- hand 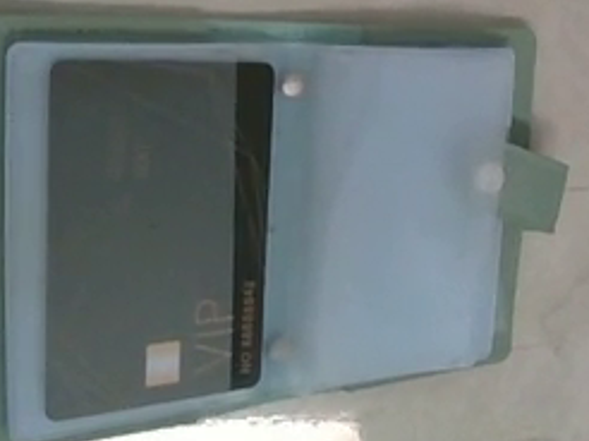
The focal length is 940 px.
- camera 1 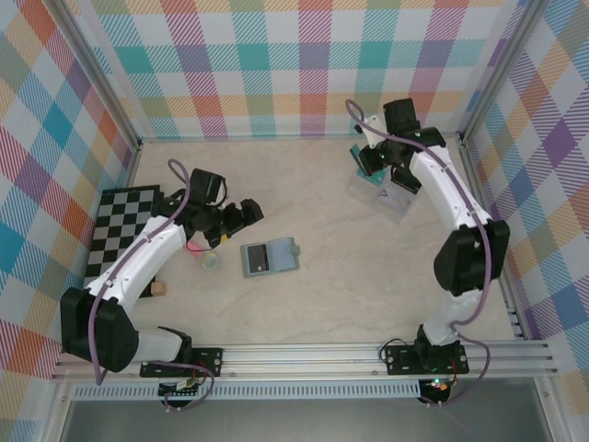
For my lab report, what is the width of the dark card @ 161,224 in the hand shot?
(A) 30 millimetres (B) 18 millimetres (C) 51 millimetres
C

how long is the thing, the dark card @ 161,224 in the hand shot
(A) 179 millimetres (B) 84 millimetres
B

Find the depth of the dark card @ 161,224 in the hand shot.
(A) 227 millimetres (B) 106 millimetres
A

